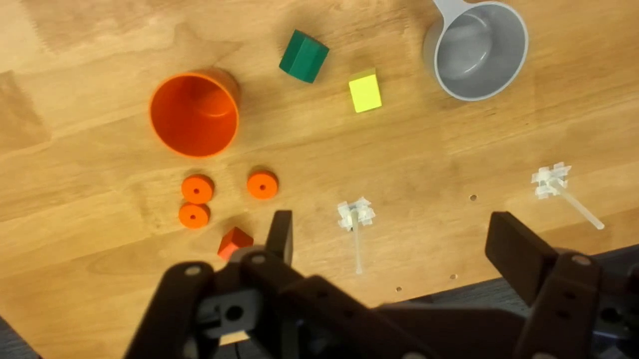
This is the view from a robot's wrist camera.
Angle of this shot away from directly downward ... 27°
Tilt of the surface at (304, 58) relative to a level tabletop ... 3°
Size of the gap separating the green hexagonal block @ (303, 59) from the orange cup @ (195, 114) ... 43 mm
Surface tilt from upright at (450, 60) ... 87°
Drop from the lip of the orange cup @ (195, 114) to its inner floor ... 79 mm
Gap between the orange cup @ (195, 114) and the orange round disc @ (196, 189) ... 63 mm
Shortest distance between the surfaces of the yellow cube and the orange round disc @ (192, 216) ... 217 mm
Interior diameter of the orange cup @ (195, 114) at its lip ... 72 mm
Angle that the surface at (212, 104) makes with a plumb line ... 88°
